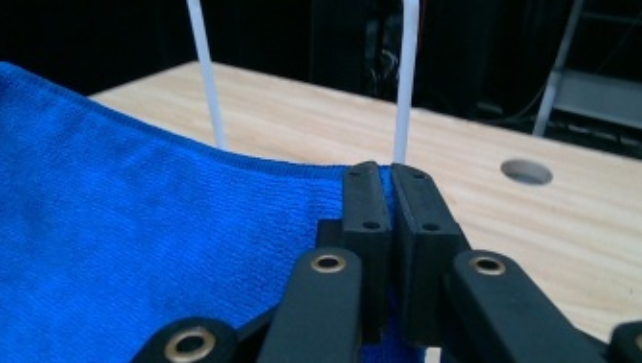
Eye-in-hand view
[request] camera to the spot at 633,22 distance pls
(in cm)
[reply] 149.8 cm.
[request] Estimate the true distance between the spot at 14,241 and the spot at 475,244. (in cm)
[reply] 28.5 cm.
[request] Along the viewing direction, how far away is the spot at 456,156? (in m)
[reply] 0.432 m.
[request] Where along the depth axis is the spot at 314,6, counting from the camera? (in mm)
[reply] 1479 mm.
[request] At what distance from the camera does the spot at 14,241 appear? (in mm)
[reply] 194 mm.
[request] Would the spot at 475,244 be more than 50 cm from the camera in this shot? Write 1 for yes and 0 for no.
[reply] 0
